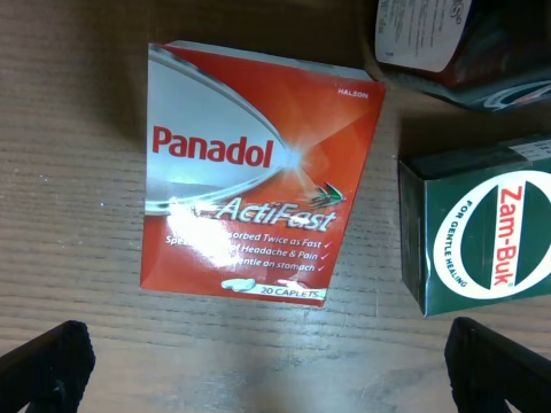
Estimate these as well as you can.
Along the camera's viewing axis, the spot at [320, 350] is 19.6 centimetres out.
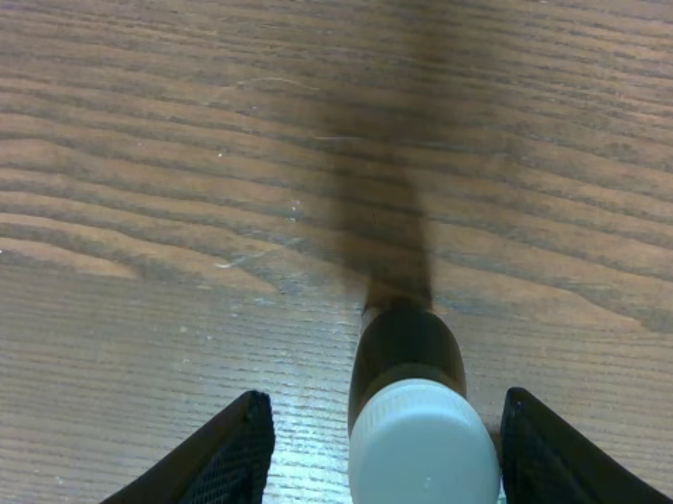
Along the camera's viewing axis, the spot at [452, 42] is 19.5 centimetres out.
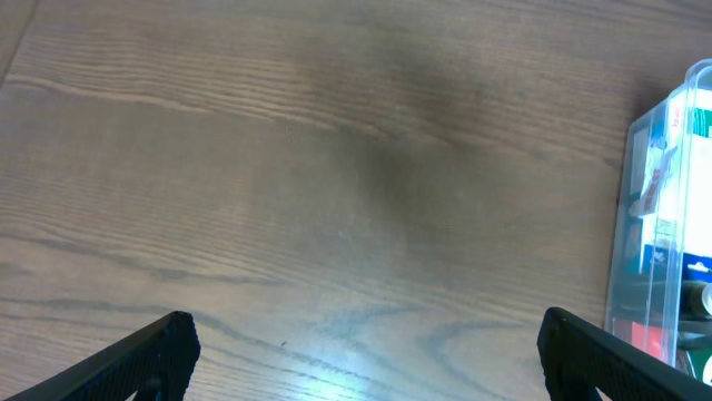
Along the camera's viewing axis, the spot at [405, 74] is 43.7 centimetres out.
